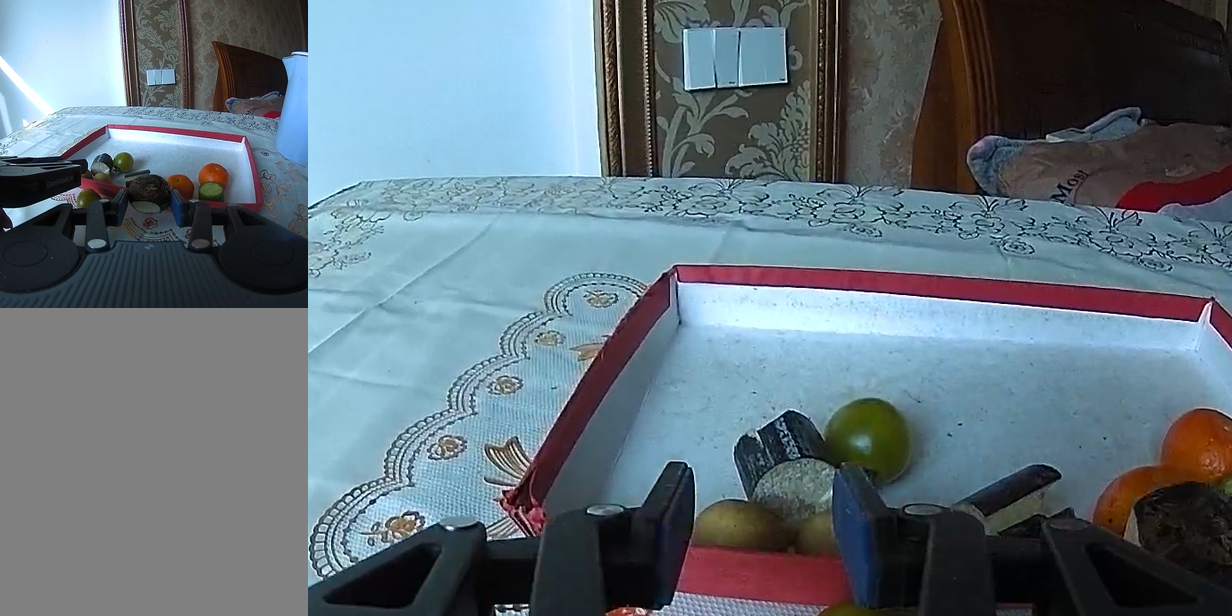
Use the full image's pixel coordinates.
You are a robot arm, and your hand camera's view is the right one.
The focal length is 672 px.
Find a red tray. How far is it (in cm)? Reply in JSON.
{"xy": [936, 285], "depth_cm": 34.4}
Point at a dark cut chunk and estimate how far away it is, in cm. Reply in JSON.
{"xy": [785, 469], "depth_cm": 21.7}
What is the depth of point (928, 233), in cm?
51.4
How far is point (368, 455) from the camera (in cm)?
25.7
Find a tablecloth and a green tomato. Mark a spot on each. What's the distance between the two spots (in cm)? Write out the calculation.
Tablecloth: at (369, 349), depth ≈ 34.0 cm
Green tomato: at (867, 438), depth ≈ 24.0 cm
Difference in the image plane ≈ 26.7 cm
Depth difference = 34.0 - 24.0 = 10.0 cm
Total distance = √(difference in the image plane² + depth difference²) = √(26.7² + 10.0²) = 28.5 cm
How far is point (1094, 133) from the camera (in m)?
1.327
